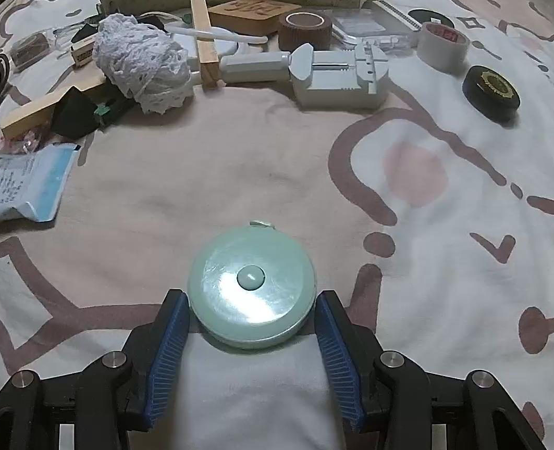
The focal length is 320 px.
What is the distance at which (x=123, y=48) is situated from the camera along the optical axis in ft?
0.43

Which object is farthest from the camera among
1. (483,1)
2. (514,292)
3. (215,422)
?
(483,1)

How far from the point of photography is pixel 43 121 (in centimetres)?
14.7

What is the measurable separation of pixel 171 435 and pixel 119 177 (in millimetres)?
111

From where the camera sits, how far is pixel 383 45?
0.18 metres

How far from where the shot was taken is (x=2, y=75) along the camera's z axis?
174 mm

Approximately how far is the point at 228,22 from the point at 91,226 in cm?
16.3

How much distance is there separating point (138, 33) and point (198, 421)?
176 mm

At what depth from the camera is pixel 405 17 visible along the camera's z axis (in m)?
0.20

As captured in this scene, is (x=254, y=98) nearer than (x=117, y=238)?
No

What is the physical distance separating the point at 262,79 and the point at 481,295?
0.489 ft

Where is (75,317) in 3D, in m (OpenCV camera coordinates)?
(-0.074, 0.035, 0.100)

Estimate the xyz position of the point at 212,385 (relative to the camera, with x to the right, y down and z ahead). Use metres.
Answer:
(-0.019, 0.050, 0.090)

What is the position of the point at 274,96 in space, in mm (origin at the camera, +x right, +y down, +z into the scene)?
(0, -68, 162)

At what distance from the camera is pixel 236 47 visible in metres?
0.18

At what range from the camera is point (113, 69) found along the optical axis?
0.445 feet

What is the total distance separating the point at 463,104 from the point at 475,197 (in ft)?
0.24

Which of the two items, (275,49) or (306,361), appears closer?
(306,361)

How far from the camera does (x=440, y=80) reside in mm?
177

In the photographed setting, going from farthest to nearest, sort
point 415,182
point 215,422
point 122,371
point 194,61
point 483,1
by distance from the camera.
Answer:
point 483,1 > point 194,61 > point 415,182 > point 215,422 > point 122,371

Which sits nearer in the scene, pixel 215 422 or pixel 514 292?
pixel 215 422

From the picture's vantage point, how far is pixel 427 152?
144 millimetres

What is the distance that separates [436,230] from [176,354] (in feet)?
0.35
